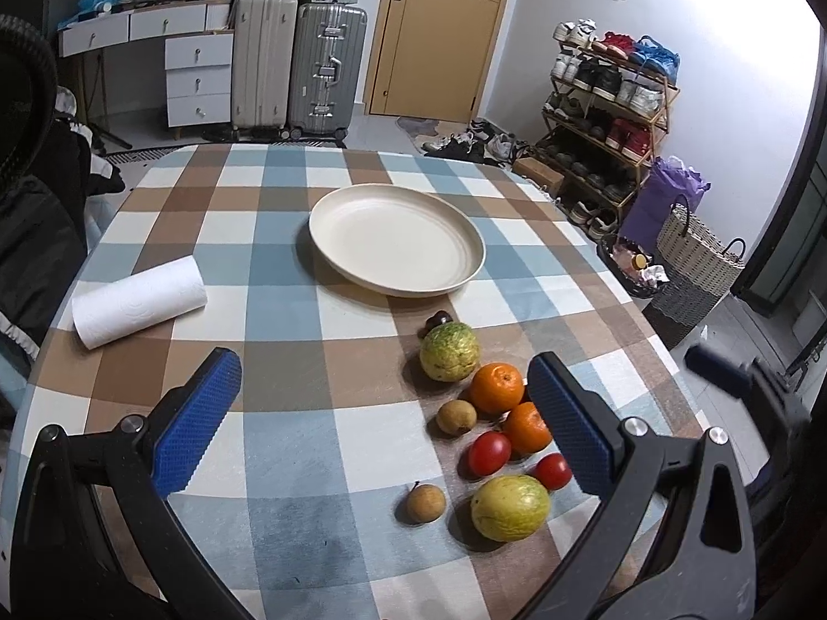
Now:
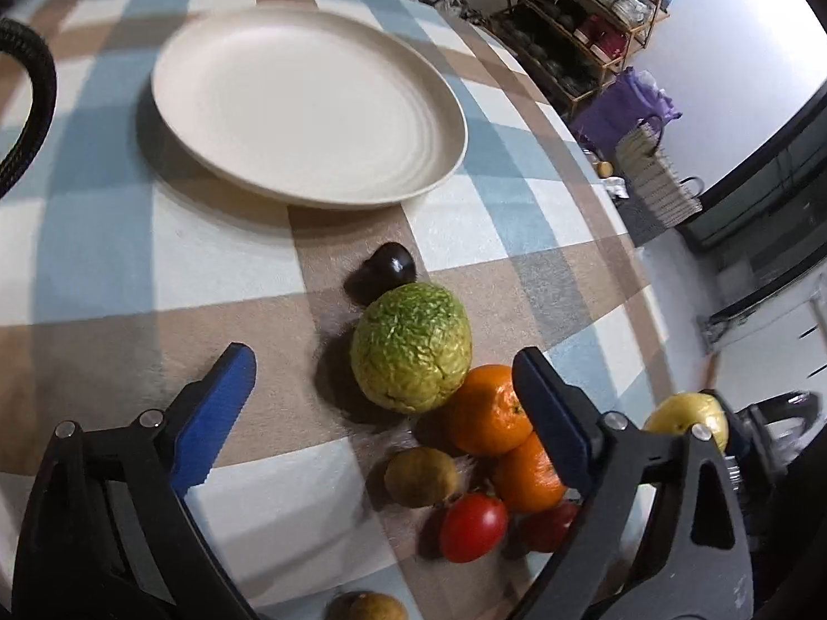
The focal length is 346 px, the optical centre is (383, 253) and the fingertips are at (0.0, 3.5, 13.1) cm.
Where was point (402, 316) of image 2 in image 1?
[440, 330]
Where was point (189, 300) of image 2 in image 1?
[338, 336]
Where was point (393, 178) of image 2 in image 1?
[443, 282]
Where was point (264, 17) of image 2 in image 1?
[361, 192]
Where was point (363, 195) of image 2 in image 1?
[426, 288]
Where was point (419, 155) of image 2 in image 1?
[459, 267]
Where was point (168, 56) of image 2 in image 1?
[312, 217]
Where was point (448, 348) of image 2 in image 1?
[462, 341]
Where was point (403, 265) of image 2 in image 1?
[447, 320]
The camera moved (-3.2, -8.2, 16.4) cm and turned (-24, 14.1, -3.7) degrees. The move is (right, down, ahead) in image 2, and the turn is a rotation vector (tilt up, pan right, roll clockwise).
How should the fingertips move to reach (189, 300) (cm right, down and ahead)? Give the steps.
Same point in image 1: (338, 336)
Lens distortion: significant, but it mostly cancels in the depth
Corrected for the turn = (338, 336) rotated by (24, -14.1, 3.7) degrees = (246, 183)
Disparity in y = 183 − 300 = -117 px
Pixels from centre = 183 − 253 = -70 px
Depth = (focal length × move down − pixels from centre × move ahead) ÷ disparity = (346 × (-8.2) − (-70) × 16.4) ÷ (-117) = (-2837.2 − (-1148)) ÷ (-117) = -1689.2 ÷ (-117) = 14.4 cm
Right of the camera ≈ -9.2 cm
Down from the camera ≈ 2.2 cm
From the fingertips = (right, down, depth) − fingertips = (-9.2, 2.2, 14.4) − (0.0, 3.5, 13.1) = (-9.2, -1.3, 1.3) cm
Between the fingers? no
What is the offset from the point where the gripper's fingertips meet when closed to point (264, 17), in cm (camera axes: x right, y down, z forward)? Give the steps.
Same point in image 1: (361, 192)
Lens distortion: too large to triangulate
Depth by eye ≈ 22.1 cm
Right of the camera ≈ -9.8 cm
Down from the camera ≈ -19.3 cm
From the fingertips = (right, down, depth) − fingertips = (-9.8, -19.3, 22.1) − (0.0, 3.5, 13.1) = (-9.8, -22.8, 9.0) cm
Between the fingers? no
